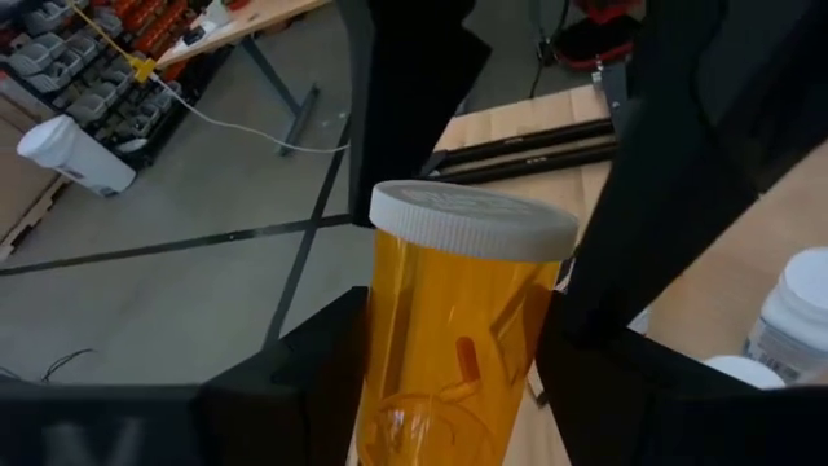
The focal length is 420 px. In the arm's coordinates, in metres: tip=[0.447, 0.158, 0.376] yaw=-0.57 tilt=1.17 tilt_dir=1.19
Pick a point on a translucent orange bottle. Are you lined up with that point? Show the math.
Translucent orange bottle: at (461, 329)
Going straight down, the gripper lands at: (455, 309)
Error right in the image: about 0.007 m
Error up in the image: about -0.018 m
Image right, in the arm's axes = (cos(yaw), sin(yaw)) = (cos(-0.57), sin(-0.57)) = (0.842, -0.540)
Image up, in the arm's axes = (-sin(yaw), cos(yaw)) = (0.540, 0.842)
Move = error right * image right + error up * image up = 0.007 * (0.842, -0.540) + (-0.018) * (0.540, 0.842) = (-0.004, -0.019) m
Target = tip + move = (0.447, 0.158) + (-0.004, -0.019) = (0.443, 0.139) m
Distance to move = sqrt((-0.004)^2 + (-0.019)^2) = 0.019 m
Lined up (within 0.02 m)? 0.019 < 0.02, so yes
